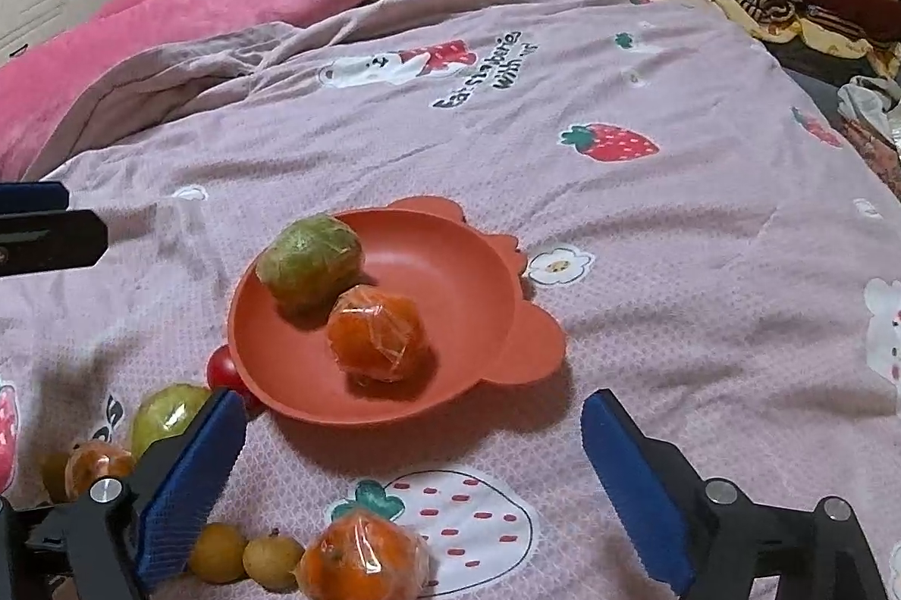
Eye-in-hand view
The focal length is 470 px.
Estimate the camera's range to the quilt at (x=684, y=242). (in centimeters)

22.5 centimeters.

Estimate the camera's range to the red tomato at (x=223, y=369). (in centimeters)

19.6 centimeters.

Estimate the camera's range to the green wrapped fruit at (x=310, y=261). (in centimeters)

22.5 centimeters.

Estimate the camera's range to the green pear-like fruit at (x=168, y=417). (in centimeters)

16.8 centimeters.

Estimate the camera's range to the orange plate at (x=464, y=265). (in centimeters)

23.9 centimeters.

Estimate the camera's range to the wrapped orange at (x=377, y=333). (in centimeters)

17.9 centimeters.

